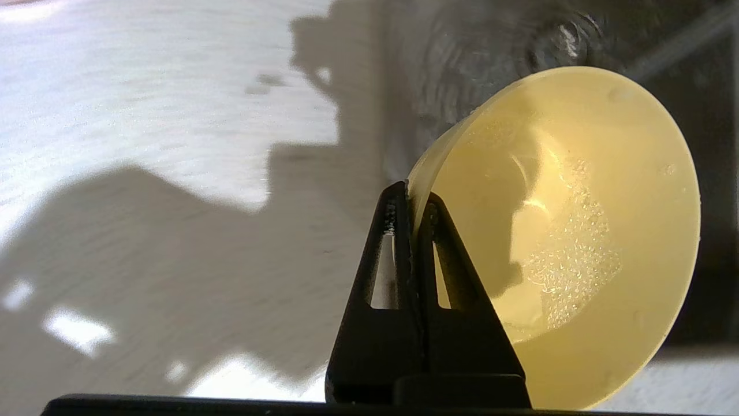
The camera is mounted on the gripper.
Along the camera's viewing axis, the spot at (255,369) is 0.21 meters out.
Ranking the spot at (671,386) and the spot at (174,251) by depth, the farther comes out as the spot at (671,386).
Seen from the camera, the spot at (634,243) lies at a depth of 0.16 meters.
Seen from the camera, the spot at (77,349) lies at a depth of 0.20 meters.
The spot at (238,49) and the spot at (680,94) sit about 0.29 meters from each other.
The camera sees the spot at (680,94) at a depth of 0.25 meters.
The spot at (77,349) and the spot at (174,251) are 0.07 meters apart.
The picture puts the spot at (238,49) at a depth of 0.21 meters.
